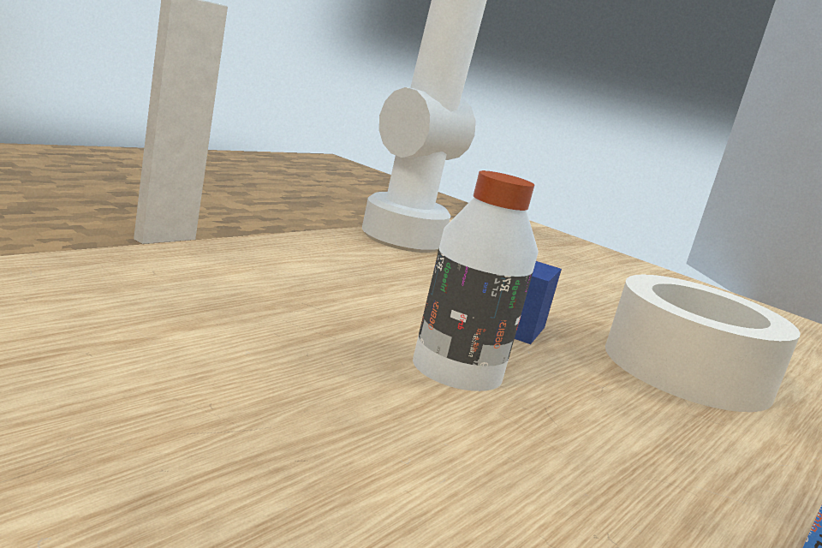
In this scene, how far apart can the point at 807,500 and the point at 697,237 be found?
530.5 cm

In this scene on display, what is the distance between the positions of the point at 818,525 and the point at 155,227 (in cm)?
323.2

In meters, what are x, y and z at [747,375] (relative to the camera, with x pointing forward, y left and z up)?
(0.450, -0.201, -0.061)

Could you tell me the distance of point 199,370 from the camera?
35.8 centimetres

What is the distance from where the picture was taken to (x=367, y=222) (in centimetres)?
65.3

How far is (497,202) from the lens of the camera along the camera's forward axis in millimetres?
384

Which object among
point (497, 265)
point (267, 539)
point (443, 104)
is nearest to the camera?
point (267, 539)

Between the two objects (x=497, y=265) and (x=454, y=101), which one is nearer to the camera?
(x=497, y=265)

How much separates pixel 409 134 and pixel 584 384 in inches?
10.68

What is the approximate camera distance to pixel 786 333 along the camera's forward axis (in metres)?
0.47

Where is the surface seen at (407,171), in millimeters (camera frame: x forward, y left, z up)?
(637, 3, 87)

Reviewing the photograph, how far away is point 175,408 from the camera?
1.051 feet

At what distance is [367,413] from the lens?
0.35 metres

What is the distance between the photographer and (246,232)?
3.76 m

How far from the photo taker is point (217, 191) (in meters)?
4.43

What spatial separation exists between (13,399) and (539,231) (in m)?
0.63

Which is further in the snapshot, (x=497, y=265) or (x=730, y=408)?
(x=730, y=408)
